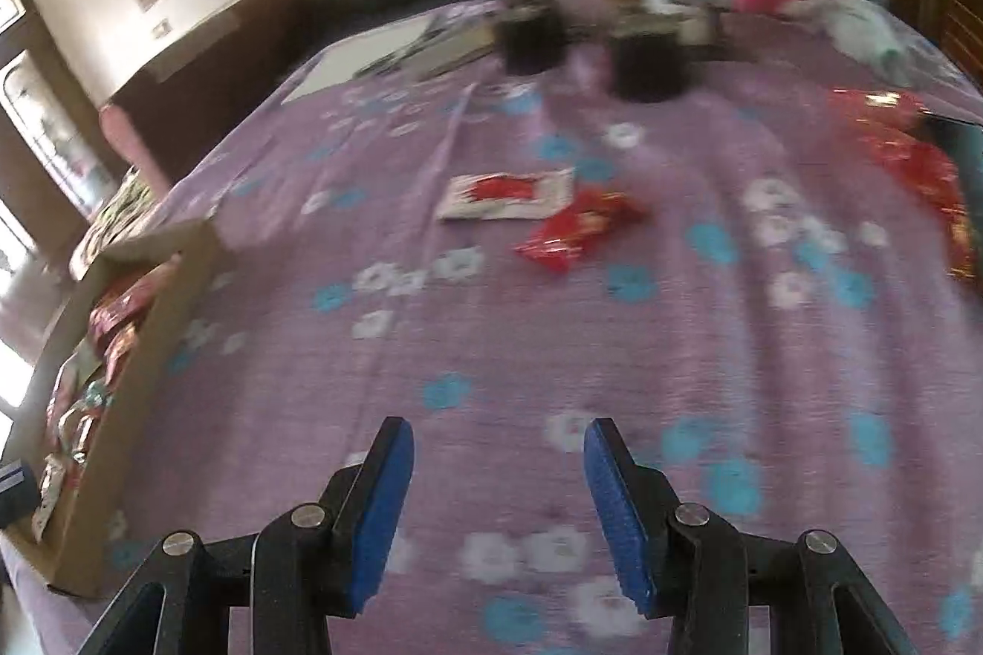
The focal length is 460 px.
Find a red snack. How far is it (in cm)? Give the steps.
Position in the image: (576, 229)
Opposite edges: (530, 259), (625, 194)
Size in pixels = √((625 − 530)² + (259 − 194)²) = 115 px
Real size ≈ 5.8 cm
Depth = focal length × real size ÷ size in pixels = 460 × 5.8 ÷ 115 = 23.2 cm
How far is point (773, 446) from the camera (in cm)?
13.9
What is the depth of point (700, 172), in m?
0.230
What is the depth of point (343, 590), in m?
0.062
